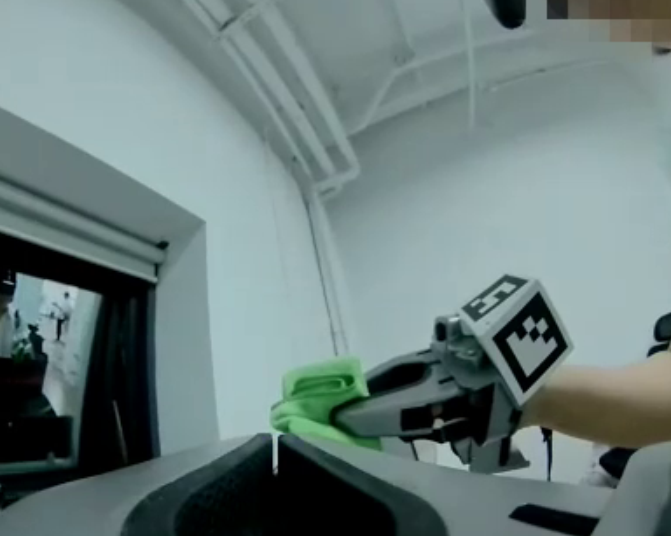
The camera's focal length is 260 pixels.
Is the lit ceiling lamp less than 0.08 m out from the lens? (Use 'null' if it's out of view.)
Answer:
null
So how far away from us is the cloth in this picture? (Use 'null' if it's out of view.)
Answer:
0.20 m
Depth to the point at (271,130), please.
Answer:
1.61 m
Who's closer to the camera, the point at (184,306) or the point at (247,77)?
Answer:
The point at (184,306)
